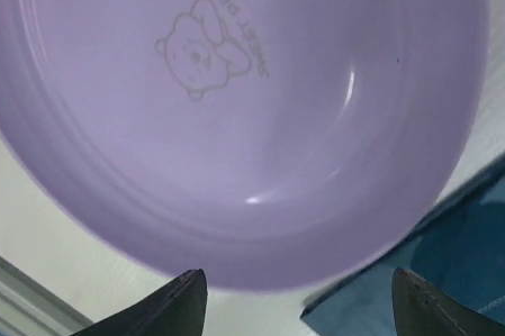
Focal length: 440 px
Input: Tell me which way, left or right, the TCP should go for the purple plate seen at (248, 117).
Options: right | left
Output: left
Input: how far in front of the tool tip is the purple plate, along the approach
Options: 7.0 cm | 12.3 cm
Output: 7.0 cm
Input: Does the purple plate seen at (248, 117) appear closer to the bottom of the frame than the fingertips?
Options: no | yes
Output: no
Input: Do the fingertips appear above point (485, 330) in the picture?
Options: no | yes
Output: yes
